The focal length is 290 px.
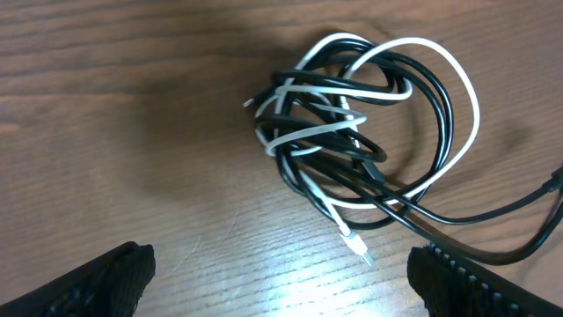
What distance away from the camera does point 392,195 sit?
0.179m

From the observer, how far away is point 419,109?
0.204 metres

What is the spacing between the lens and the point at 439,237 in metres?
0.205

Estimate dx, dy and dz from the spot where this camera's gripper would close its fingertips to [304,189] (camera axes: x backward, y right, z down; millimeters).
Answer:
(-68, 13, -16)

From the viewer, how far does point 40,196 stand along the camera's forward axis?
6.80 inches

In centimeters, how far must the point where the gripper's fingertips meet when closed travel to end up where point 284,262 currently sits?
10.2

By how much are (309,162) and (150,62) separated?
0.120m

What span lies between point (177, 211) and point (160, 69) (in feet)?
0.302

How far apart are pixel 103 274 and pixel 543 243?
0.286 metres

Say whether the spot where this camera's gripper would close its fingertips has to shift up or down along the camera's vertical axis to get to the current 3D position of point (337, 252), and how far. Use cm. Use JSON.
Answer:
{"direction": "down", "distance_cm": 3.0}

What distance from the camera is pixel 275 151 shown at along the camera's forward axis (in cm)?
16.1

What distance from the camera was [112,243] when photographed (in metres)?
0.178

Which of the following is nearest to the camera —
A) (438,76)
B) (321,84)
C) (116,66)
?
(321,84)

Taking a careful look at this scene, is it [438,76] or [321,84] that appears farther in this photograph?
[438,76]

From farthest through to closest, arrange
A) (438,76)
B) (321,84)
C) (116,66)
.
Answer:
(438,76) → (116,66) → (321,84)

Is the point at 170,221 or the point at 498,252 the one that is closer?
the point at 170,221

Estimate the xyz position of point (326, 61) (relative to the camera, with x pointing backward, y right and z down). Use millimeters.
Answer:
(-183, 28, -62)

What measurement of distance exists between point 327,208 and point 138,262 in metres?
0.104

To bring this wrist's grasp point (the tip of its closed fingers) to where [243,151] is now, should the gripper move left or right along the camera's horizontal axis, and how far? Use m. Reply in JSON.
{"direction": "left", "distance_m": 0.025}

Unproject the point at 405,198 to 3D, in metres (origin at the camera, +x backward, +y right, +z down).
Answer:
(-0.179, 0.076, 0.025)

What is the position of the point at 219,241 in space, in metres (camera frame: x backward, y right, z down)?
(-0.186, -0.042, 0.054)

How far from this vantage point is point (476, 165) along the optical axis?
0.210m

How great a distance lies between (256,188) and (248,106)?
0.055 metres

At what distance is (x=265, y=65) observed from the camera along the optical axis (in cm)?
19.1

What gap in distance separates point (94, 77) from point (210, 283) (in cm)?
14.9

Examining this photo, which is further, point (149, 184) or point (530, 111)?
point (530, 111)

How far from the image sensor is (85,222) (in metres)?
0.176
